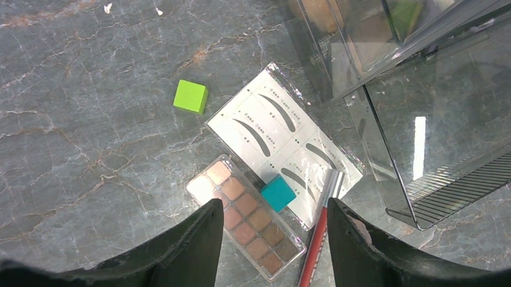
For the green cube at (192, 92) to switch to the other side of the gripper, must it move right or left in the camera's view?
right
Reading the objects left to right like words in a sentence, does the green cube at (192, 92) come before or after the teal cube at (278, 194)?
before
